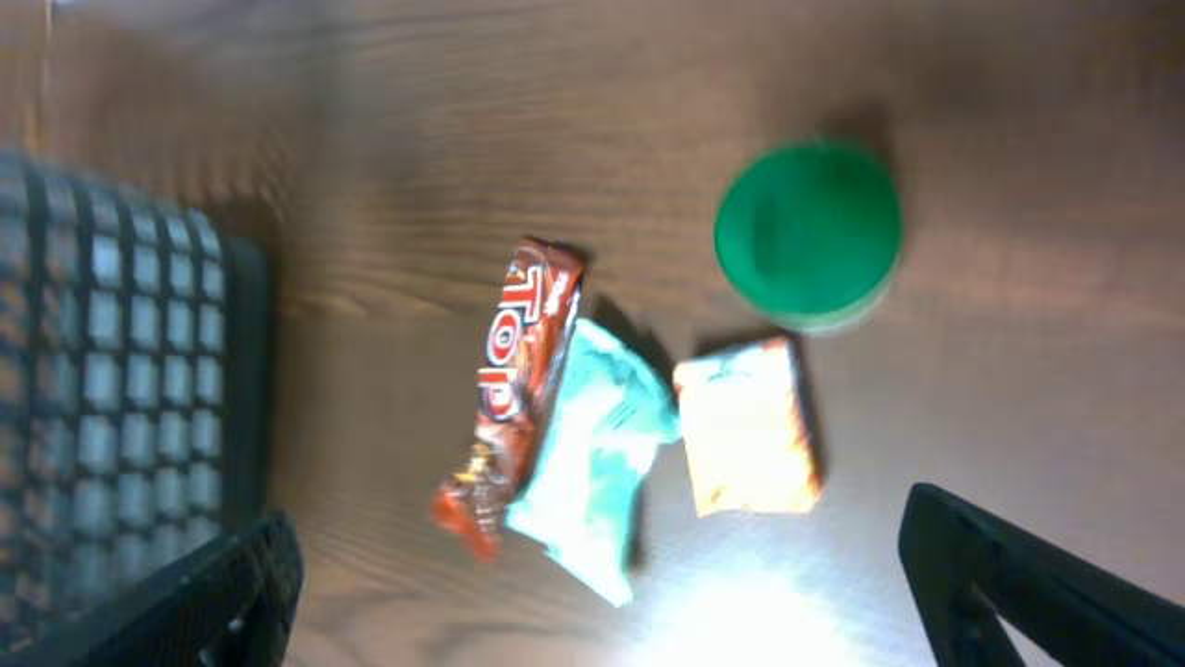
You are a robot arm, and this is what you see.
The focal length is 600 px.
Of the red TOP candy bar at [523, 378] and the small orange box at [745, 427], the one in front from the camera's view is the small orange box.
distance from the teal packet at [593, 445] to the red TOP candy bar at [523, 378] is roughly 7.0 cm
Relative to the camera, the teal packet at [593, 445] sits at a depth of 28.9 cm.
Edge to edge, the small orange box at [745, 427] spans 6.7 cm.
